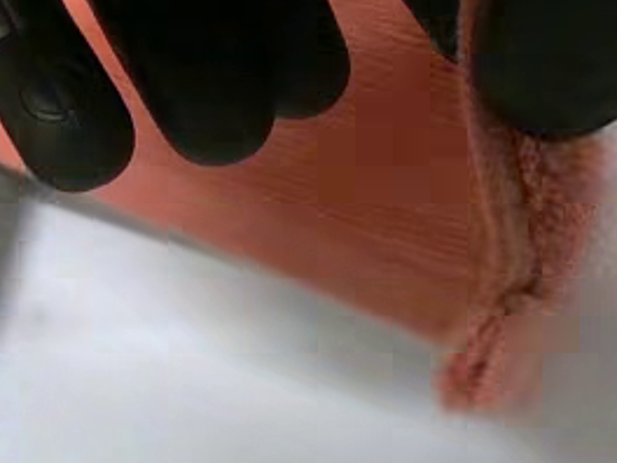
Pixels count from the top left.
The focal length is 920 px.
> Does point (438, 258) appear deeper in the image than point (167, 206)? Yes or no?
No.
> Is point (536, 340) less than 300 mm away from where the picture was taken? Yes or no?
Yes.
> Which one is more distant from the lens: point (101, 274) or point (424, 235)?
point (101, 274)
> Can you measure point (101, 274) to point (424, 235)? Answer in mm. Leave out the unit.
89
